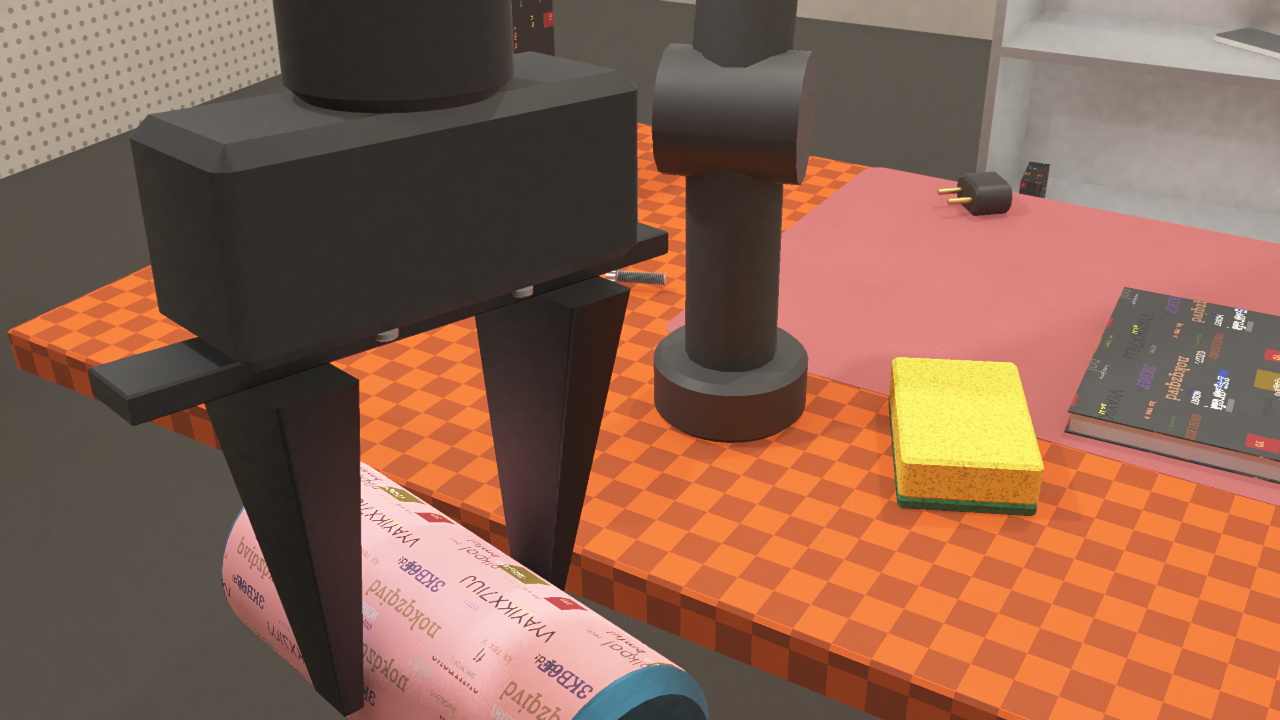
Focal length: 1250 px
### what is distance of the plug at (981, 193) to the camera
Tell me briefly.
894 millimetres.

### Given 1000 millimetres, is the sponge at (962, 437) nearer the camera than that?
Yes.

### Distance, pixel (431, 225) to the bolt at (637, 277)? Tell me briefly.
It comes to 567 millimetres.

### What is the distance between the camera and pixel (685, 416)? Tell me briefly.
Somewhere near 653 millimetres.

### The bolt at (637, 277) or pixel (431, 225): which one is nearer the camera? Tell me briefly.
Pixel (431, 225) is the nearer one.

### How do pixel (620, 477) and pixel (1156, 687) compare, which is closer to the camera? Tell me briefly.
Pixel (1156, 687) is the nearer one.

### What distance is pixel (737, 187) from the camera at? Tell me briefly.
Its depth is about 600 millimetres.

